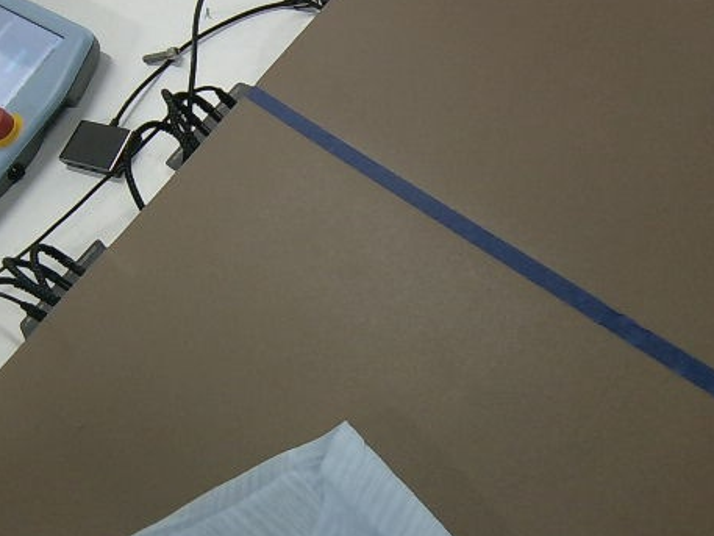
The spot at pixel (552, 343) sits 33 centimeters from the camera.
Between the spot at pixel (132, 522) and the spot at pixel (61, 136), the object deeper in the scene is the spot at pixel (61, 136).
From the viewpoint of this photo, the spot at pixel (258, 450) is 36 centimeters away.
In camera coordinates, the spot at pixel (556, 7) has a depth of 42 centimeters.
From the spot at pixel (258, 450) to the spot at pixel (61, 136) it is 45 centimeters.
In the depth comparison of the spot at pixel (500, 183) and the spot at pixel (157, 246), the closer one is the spot at pixel (500, 183).
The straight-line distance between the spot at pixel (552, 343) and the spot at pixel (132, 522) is 23 centimeters.
